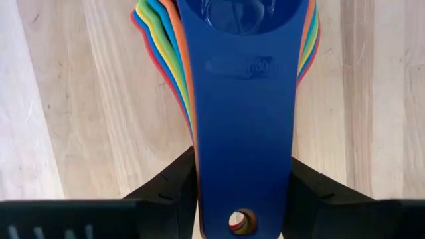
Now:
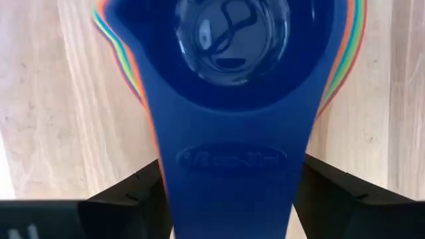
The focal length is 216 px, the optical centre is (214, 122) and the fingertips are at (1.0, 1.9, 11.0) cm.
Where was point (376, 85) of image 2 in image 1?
[332, 67]
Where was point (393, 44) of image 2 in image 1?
[343, 36]
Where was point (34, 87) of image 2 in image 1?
[68, 80]
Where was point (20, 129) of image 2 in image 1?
[60, 114]
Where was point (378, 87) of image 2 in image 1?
[333, 69]
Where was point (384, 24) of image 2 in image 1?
[334, 22]
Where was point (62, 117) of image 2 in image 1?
[91, 103]
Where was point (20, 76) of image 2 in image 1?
[58, 72]
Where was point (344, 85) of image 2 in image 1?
[311, 68]
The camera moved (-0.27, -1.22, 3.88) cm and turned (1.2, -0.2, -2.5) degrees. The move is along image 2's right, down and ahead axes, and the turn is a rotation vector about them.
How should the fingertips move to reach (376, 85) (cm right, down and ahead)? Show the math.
In image 1: (332, 67)
Lens distortion: small
Corrected for the turn = (332, 67) rotated by (-1.2, 0.2, 2.5) degrees = (335, 77)
Disparity in x = 335 - 376 = -41 px
Pixels from centre = 335 - 214 = 121 px
Depth = (focal length * move right - pixels from centre * move ahead) / disparity = (216 * (-0.27) - 121 * 3.88) / (-41) = (-58.32 - 469.48) / (-41) = -527.8 / (-41) = 12.9 cm
Right of the camera ~ 9.9 cm
Down from the camera ~ -2.2 cm
From the fingertips = (right, down, depth) - fingertips = (9.9, -2.2, 12.9) - (1.0, 1.9, 11.0) = (8.9, -4.1, 1.9) cm
Between the fingers? no
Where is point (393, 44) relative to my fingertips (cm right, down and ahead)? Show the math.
In image 1: (343, 36)
Lens distortion: small
Corrected for the turn = (343, 36) rotated by (-1.2, 0.2, 2.5) degrees = (347, 47)
Disparity in x = 347 - 393 = -46 px
Pixels from centre = 347 - 214 = 133 px
Depth = (focal length * move right - pixels from centre * move ahead) / disparity = (216 * (-0.27) - 133 * 3.88) / (-46) = (-58.32 - 516.04) / (-46) = -574.36 / (-46) = 12.5 cm
Right of the camera = (x - centre x) * depth / focal length = (393 - 214) * 12.5 / 216 = 10.4 cm
Down from the camera = (y - centre y) * depth / focal length = (44 - 122) * 12.5 / 216 = -4.5 cm
From the fingertips = (right, down, depth) - fingertips = (10.4, -4.5, 12.5) - (1.0, 1.9, 11.0) = (9.4, -6.4, 1.5) cm
Between the fingers? no
